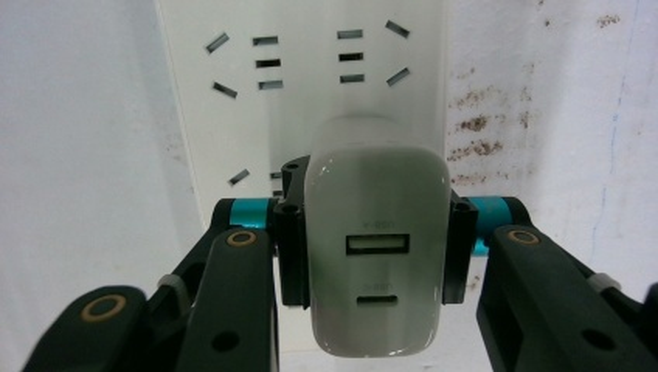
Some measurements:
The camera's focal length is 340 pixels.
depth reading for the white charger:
0.075 meters.
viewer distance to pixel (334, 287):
0.078 meters.
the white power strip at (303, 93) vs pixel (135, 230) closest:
The white power strip at (303, 93).
